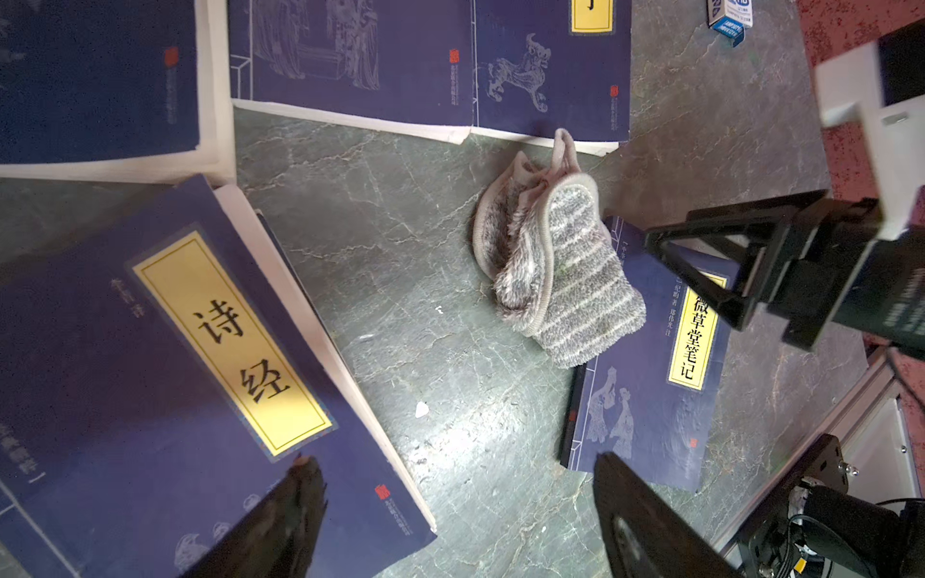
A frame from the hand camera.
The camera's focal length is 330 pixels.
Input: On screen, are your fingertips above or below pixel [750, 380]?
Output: Below.
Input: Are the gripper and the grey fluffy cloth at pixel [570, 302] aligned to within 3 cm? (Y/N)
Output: N.
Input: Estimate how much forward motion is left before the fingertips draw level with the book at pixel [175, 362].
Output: Approx. 4.1 cm.
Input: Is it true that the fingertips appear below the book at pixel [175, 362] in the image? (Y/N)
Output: Y.
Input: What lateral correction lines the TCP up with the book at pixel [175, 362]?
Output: Left by 11.4 cm.
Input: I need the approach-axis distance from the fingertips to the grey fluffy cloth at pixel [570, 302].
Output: Approx. 11.3 cm.
